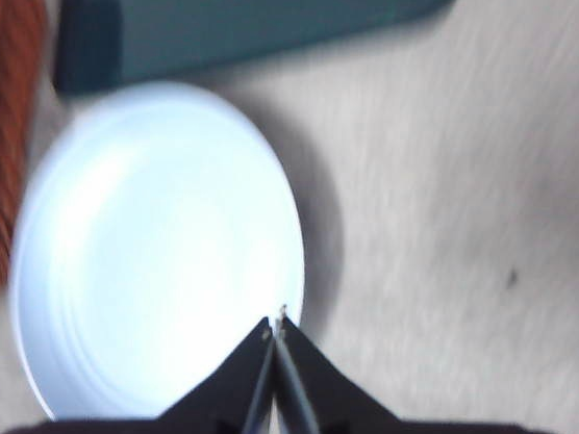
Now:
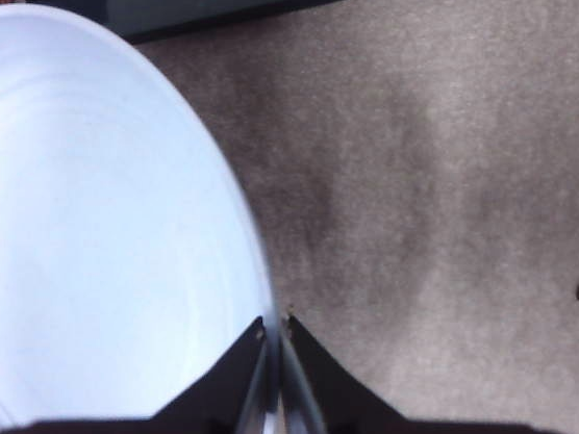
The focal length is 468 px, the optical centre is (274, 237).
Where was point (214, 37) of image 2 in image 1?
[211, 77]
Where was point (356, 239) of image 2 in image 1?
[330, 241]
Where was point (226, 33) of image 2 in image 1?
[222, 73]
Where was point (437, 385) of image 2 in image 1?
[400, 363]
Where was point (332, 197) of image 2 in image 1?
[310, 206]
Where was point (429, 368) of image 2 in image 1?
[393, 349]
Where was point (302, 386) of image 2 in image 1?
on the gripper
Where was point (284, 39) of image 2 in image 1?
[270, 76]
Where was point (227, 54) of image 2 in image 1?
[222, 90]
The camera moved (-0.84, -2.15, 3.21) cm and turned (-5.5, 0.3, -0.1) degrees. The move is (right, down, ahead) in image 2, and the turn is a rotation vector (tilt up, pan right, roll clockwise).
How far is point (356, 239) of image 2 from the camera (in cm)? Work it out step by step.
Same point in image 1: (330, 241)
Lens distortion: small
With the camera's turn undone = (330, 241) rotated by (5.5, -0.3, 0.1) degrees = (328, 196)
Disparity in y = 196 - 239 = -43 px
Pixels from centre = 196 - 237 = -41 px
Depth = (focal length * move down - pixels from centre * move ahead) / disparity = (468 * (-2.15) - (-41) * 3.21) / (-43) = (-1006.2 - (-131.61)) / (-43) = -874.59 / (-43) = 20.3 cm
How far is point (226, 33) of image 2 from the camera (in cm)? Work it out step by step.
Same point in image 1: (222, 73)
Lens distortion: small
With the camera's turn undone = (222, 73) rotated by (5.5, -0.3, 0.1) degrees = (218, 20)
Disparity in y = 20 - 33 = -13 px
Pixels from centre = 20 - 237 = -217 px
Depth = (focal length * move down - pixels from centre * move ahead) / disparity = (468 * (-2.15) - (-217) * 3.21) / (-13) = (-1006.2 - (-696.57)) / (-13) = -309.63 / (-13) = 23.8 cm
